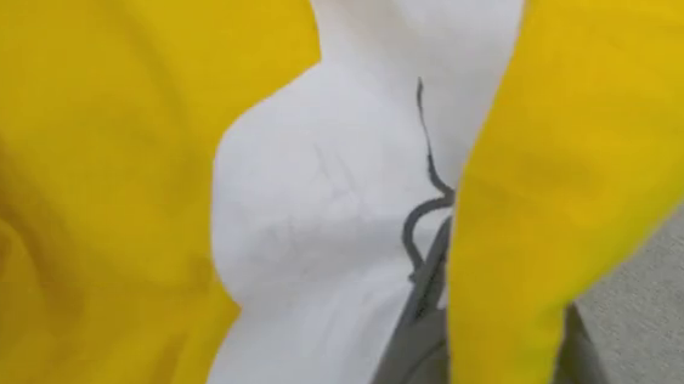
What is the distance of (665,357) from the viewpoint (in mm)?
221

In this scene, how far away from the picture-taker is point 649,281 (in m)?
0.226

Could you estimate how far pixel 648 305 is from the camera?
22.4cm

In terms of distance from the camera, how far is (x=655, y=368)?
0.220 meters
